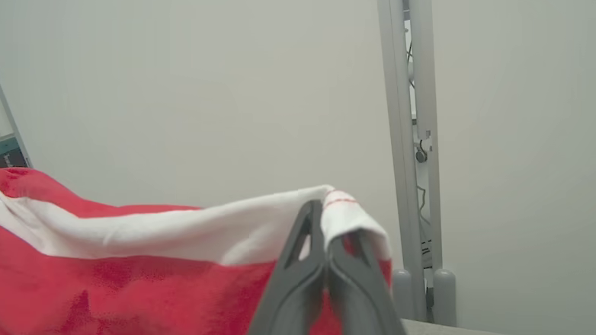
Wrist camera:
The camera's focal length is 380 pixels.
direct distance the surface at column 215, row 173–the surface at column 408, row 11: 19 in
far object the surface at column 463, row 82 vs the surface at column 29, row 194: The surface at column 463, row 82
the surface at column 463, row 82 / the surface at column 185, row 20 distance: 20 in
